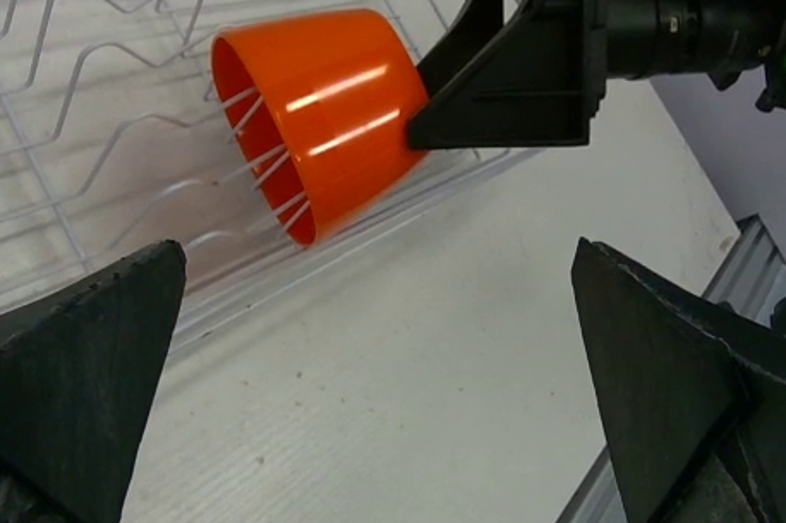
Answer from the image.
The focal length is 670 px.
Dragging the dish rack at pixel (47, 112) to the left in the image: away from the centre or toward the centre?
Away from the centre

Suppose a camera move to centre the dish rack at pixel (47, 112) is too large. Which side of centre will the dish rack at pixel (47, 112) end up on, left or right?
Right

